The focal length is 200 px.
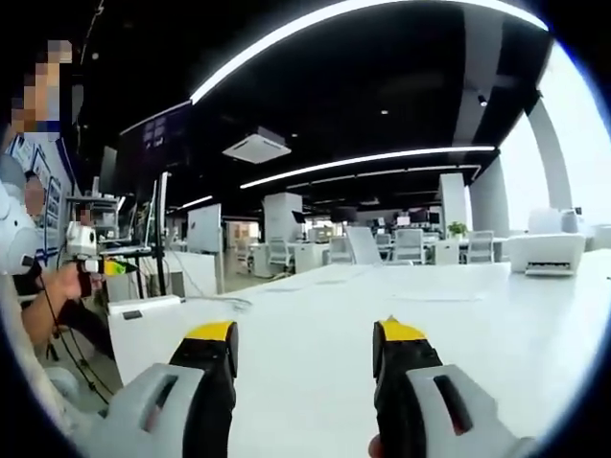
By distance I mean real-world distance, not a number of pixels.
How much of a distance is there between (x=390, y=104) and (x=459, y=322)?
2958mm

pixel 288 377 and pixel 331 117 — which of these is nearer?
pixel 288 377

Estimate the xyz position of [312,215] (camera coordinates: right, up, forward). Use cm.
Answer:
(16.9, 35.1, 509.5)

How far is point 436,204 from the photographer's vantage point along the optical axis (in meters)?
4.71

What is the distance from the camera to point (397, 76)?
5.599 ft

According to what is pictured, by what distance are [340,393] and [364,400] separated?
0.03 meters

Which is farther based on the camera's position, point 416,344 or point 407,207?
point 407,207

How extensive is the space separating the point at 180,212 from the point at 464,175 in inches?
302.45

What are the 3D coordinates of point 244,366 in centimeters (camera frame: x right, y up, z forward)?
(-8.6, -19.1, 22.4)

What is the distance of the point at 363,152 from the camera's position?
3.94 meters

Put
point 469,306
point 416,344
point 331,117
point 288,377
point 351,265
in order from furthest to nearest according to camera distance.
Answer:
point 331,117 > point 351,265 > point 469,306 > point 288,377 > point 416,344

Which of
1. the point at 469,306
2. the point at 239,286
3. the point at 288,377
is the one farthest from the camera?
the point at 239,286

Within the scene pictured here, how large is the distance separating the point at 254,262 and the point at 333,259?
1.82m

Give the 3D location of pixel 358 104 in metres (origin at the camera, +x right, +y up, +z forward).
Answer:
(0.745, 1.764, 2.407)

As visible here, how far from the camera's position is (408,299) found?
48.0 centimetres

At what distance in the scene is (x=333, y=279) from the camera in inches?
32.05

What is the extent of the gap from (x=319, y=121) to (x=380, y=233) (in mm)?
3366

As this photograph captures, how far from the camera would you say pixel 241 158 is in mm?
3620

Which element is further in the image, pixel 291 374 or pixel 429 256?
pixel 429 256

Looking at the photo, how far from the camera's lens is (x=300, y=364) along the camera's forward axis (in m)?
0.24

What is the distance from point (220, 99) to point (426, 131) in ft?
11.03

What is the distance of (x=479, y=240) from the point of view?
7.190 feet

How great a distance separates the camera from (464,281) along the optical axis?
54.5 centimetres
